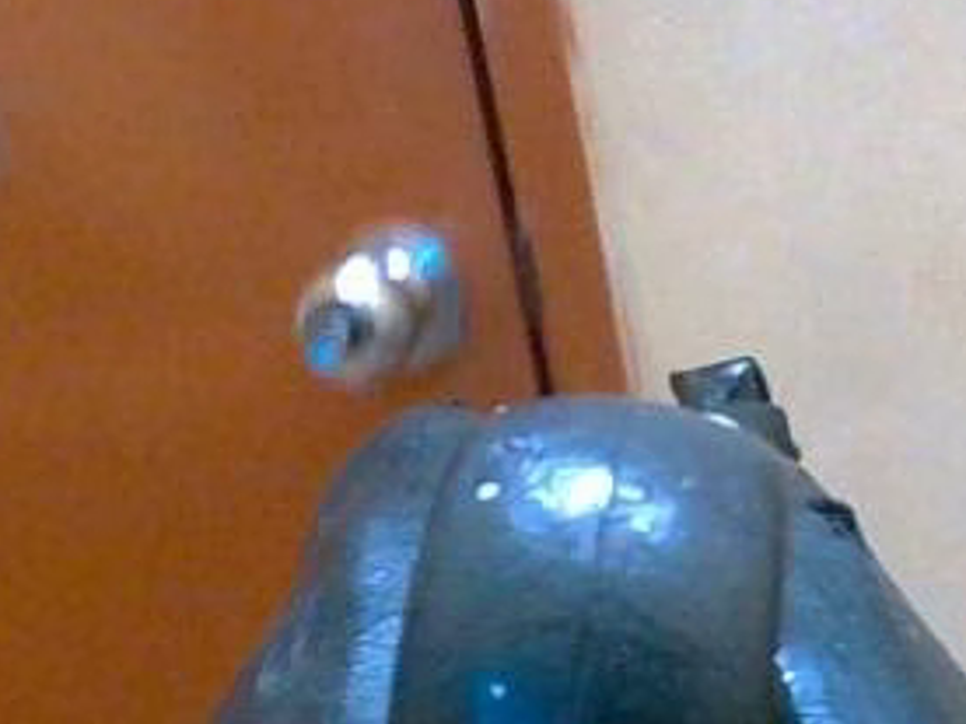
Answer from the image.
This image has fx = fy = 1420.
the metal knob near (383,309) how wide
Use a full sentence.
The width across the metal knob near (383,309) works out to 68 mm.

Could you estimate how far the metal knob near (383,309) is from the camera? Use a full sentence.
Measured from the camera, the metal knob near (383,309) is 538 mm away.

